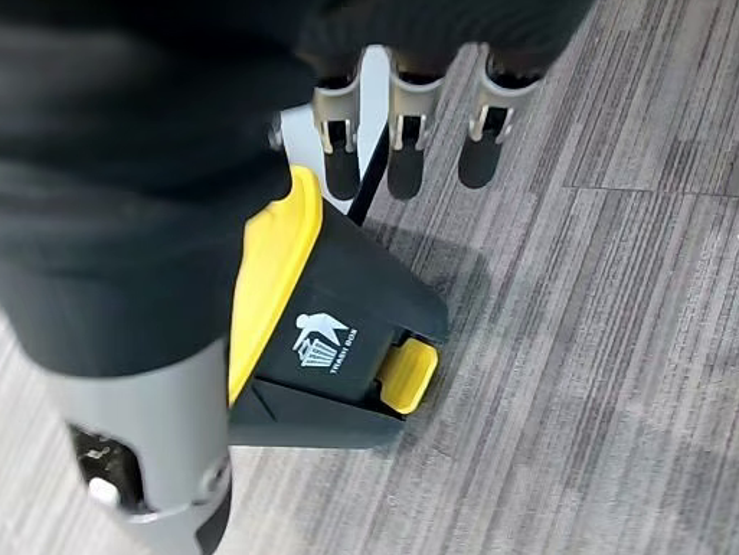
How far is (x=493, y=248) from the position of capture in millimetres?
777

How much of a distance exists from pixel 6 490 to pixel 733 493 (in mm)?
1733

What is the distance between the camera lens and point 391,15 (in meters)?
0.06

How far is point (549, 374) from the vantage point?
2.177 feet

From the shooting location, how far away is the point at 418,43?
6.5 centimetres

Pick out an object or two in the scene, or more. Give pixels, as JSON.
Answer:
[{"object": "can", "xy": [326, 335]}]

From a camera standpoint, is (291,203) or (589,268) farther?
(589,268)

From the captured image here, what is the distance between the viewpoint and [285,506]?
79.1 cm

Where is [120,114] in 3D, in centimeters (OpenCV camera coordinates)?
(-2.4, -1.5, 4.1)

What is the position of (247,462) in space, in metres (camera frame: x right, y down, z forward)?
(-0.242, 0.366, 0.871)

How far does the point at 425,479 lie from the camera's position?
69.2 cm

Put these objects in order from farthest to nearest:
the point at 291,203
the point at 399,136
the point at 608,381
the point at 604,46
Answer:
the point at 604,46 > the point at 608,381 > the point at 291,203 > the point at 399,136

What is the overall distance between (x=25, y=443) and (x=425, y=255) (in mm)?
1382

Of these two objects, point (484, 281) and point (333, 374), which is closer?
point (333, 374)

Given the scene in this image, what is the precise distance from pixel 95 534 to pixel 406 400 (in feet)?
2.87

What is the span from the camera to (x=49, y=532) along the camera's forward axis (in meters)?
1.10

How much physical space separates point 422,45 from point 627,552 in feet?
2.18

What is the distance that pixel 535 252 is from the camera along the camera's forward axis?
0.74 meters
